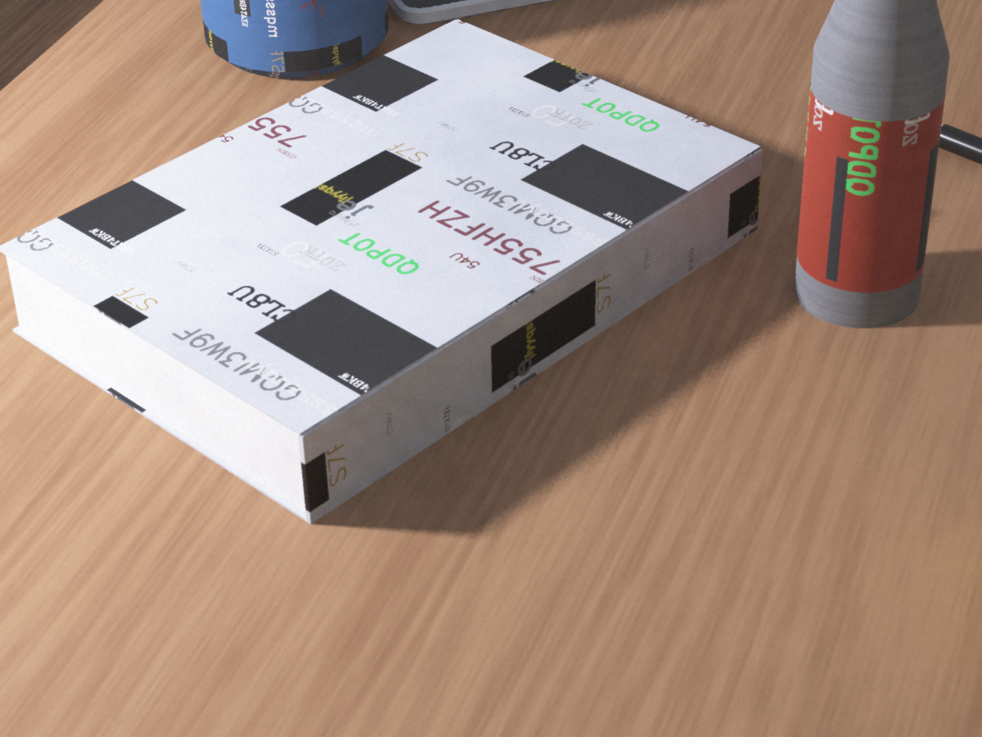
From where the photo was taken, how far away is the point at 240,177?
0.736 m

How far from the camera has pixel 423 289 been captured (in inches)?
26.65

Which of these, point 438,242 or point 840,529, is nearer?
point 840,529

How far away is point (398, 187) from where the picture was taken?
0.729m

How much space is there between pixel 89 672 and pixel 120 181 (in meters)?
0.270

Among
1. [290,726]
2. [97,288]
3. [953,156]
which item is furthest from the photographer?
[953,156]

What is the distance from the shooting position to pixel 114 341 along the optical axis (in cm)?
67.8

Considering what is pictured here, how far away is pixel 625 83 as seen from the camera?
85.8cm

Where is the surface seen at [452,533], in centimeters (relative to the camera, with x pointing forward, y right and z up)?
(63.2, -1.2, -5.0)

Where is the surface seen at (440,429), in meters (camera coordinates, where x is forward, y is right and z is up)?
(0.668, -0.016, -0.020)

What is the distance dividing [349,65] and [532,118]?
5.41 inches

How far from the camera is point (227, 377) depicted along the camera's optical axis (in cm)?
64.0

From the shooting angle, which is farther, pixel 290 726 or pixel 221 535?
pixel 221 535

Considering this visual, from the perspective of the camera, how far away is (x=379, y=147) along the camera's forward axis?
75.1 cm

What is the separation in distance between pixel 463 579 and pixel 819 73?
20.4cm

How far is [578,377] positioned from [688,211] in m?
0.077

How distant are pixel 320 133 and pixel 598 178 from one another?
0.106m

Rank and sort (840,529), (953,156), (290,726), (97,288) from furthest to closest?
(953,156)
(97,288)
(840,529)
(290,726)

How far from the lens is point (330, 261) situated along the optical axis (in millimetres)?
691

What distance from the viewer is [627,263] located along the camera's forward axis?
2.330 ft

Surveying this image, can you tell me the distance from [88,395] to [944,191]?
33.0 centimetres

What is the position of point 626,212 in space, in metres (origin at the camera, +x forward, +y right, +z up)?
(0.712, 0.047, 0.054)

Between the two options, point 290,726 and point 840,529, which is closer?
point 290,726
